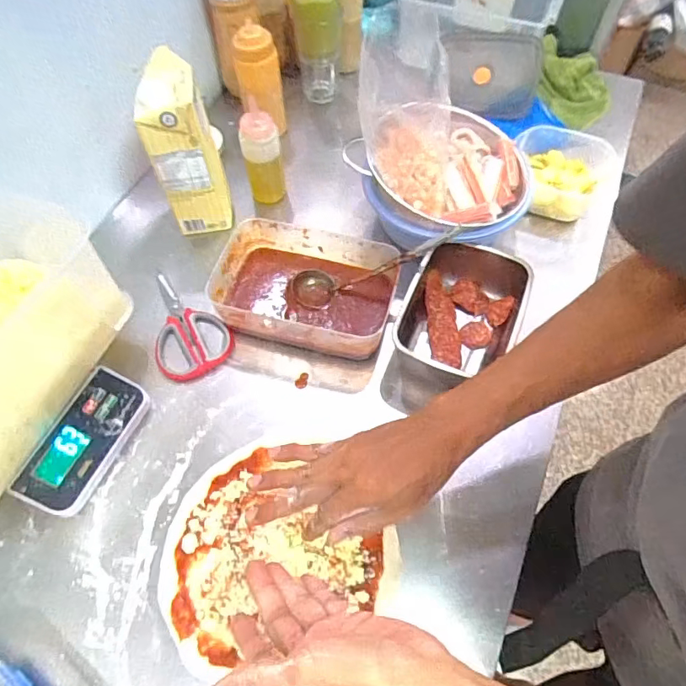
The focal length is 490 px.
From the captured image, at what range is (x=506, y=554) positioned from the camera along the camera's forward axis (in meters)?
0.490

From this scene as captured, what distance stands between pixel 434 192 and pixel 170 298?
363 millimetres

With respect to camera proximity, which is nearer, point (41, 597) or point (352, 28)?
point (41, 597)

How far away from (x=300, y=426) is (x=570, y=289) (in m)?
0.418

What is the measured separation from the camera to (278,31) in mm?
846

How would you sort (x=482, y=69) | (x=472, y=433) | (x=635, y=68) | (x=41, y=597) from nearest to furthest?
(x=472, y=433) → (x=41, y=597) → (x=482, y=69) → (x=635, y=68)

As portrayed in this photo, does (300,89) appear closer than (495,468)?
No

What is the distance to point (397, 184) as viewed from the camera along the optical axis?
61.3 centimetres

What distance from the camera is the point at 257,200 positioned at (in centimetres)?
72.6

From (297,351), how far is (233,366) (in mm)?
81

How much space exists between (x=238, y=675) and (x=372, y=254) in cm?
46.4

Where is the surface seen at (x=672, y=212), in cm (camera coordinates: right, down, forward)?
(21.9, -8.6, 32.4)

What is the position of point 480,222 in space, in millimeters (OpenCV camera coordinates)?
(169, -148, 598)

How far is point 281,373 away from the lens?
23.80 inches

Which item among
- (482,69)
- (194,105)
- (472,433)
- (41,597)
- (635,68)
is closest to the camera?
(472,433)

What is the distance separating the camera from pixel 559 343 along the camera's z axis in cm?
39.7

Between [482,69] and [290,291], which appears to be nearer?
[290,291]

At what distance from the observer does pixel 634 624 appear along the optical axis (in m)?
0.372

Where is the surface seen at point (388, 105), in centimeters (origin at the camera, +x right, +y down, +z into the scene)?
(5.9, -30.4, 62.7)

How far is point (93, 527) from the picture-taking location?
512 mm

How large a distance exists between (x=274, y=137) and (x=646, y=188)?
0.486 metres

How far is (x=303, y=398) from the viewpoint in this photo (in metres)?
0.581

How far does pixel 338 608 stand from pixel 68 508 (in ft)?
1.040
